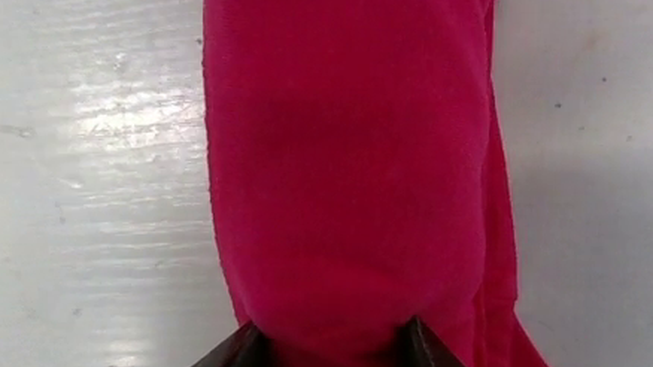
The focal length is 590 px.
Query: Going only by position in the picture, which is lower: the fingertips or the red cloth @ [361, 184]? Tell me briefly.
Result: In the picture, the fingertips appear lower than the red cloth @ [361, 184].
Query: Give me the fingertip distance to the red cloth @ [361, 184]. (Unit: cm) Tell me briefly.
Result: Around 4.2 cm to the red cloth.
